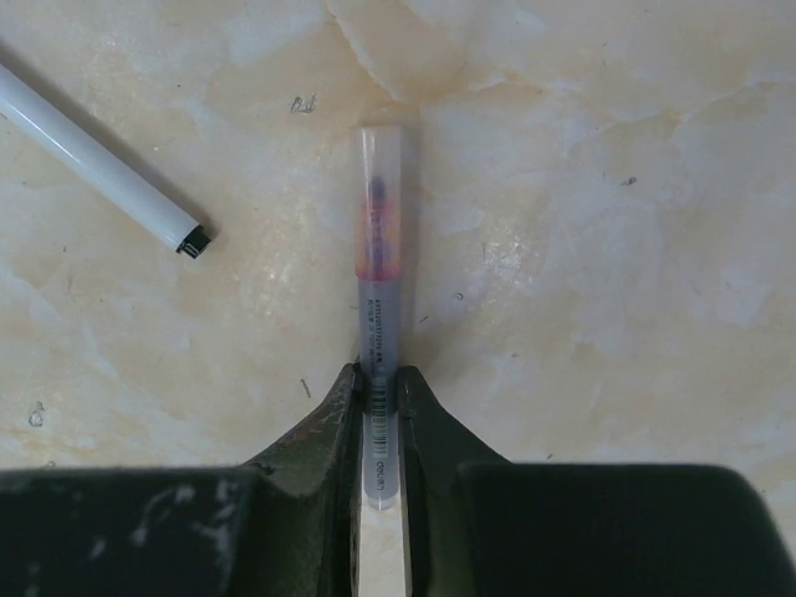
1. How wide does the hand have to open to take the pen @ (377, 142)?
0.011 meters.
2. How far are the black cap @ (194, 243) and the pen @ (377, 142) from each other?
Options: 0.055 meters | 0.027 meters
0.055 meters
